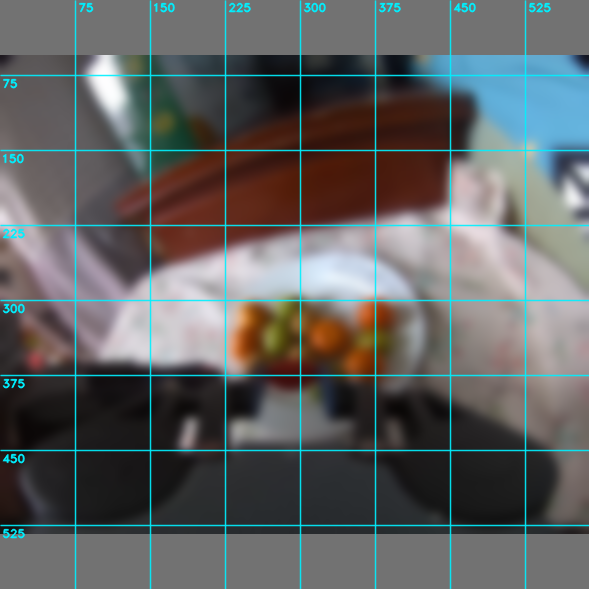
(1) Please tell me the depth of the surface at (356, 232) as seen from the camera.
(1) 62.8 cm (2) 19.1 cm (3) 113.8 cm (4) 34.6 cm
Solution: 4
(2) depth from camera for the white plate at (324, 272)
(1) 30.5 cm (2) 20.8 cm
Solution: 1
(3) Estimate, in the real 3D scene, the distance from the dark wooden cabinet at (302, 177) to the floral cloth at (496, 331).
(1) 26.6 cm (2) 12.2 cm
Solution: 1
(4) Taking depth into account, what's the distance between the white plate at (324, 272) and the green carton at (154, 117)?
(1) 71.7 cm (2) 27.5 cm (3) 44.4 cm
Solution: 2
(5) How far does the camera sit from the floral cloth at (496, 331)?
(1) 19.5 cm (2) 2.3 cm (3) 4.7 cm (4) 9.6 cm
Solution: 1
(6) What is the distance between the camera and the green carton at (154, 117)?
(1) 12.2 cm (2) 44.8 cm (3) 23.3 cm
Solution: 3
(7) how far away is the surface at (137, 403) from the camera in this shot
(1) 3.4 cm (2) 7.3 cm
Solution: 2
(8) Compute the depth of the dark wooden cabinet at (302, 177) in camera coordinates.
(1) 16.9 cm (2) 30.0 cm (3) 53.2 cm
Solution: 2
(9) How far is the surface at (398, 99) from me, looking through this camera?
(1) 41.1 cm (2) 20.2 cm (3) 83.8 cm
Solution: 2
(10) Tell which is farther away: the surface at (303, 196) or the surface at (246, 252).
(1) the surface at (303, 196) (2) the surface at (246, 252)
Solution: 2
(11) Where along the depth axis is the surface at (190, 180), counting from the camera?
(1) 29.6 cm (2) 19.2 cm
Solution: 1
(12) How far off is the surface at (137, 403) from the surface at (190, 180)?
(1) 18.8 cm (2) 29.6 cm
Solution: 2
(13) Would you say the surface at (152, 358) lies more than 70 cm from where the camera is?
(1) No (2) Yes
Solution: 1
